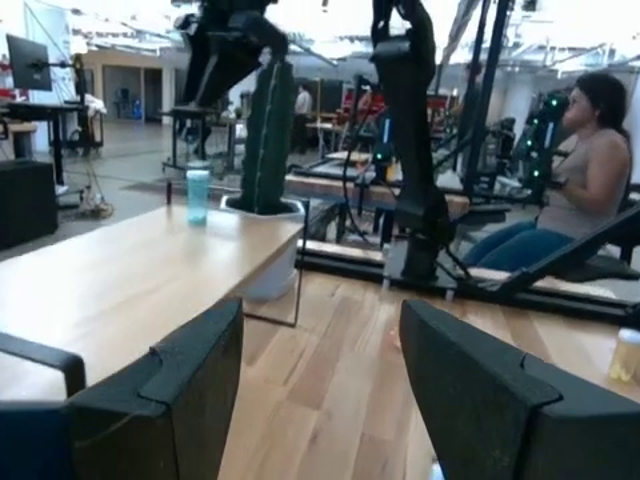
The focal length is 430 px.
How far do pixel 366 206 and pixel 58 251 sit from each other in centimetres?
147.9

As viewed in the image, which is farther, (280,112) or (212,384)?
(280,112)

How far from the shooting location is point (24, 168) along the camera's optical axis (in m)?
2.911

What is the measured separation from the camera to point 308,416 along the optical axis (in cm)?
42.0

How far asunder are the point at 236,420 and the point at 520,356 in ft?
1.234

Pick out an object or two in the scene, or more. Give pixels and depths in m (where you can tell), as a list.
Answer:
- white cap [198, 174]: 0.502 m
- seated person [567, 174]

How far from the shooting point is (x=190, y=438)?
62mm

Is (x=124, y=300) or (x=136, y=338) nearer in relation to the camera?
(x=136, y=338)

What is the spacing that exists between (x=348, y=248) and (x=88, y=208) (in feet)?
11.776

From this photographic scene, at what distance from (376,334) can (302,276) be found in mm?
213

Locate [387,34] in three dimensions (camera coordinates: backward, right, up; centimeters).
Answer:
(-60.5, 9.2, 28.5)

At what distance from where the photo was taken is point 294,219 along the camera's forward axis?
2.008ft

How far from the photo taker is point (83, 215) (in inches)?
147.02

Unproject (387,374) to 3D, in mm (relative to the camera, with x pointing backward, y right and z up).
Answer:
(-504, 77, -155)

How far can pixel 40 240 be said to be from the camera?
309.0 centimetres

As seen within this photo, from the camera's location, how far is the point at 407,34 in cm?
58.2

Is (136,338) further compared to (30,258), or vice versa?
(30,258)

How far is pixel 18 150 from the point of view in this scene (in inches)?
136.53
